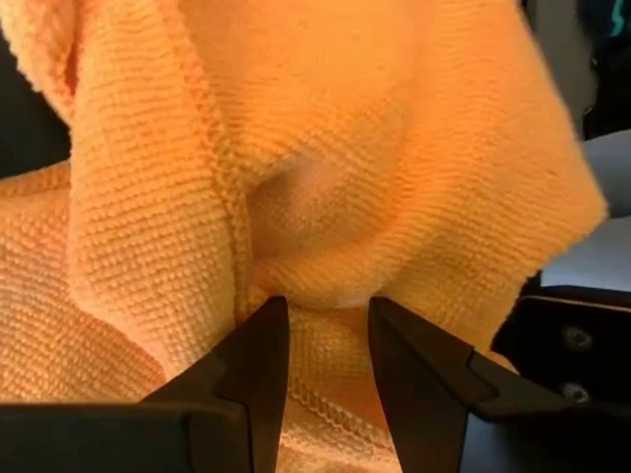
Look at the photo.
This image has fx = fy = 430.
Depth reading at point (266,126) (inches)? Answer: 3.6in
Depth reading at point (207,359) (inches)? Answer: 2.7in
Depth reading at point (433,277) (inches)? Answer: 4.3in
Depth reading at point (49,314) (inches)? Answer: 3.7in
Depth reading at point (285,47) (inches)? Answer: 3.9in
